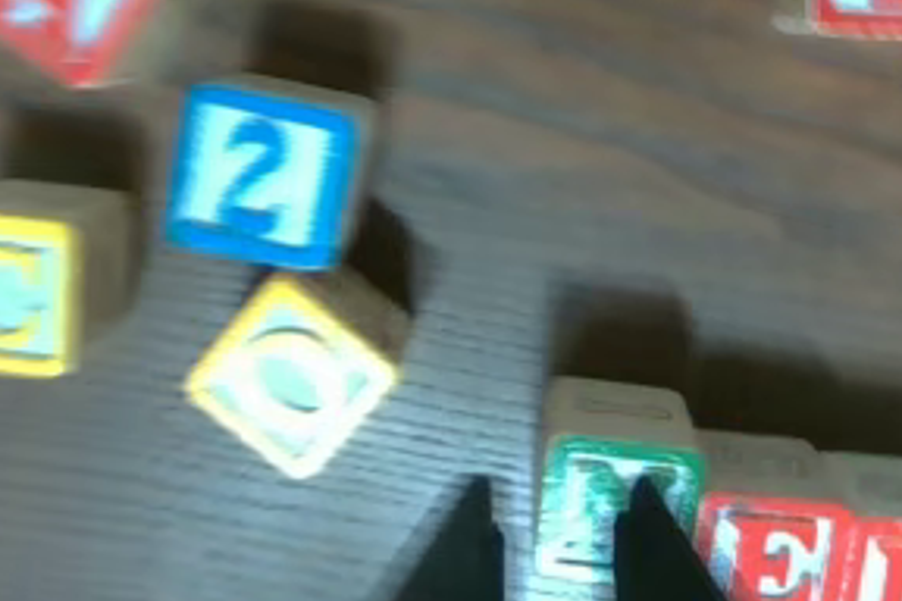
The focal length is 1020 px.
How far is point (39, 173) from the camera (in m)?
0.211
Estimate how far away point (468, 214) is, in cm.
21.5
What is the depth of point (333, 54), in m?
0.209
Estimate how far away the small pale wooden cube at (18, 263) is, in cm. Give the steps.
Physical size: about 3.8 cm
Edge pixels: (18, 183), (18, 377)
Size in the image = 377 - 183 = 194 px
Distance from the camera = focal length * physical size / size in the image = 1020 * 3.8 / 194 = 20.0 cm
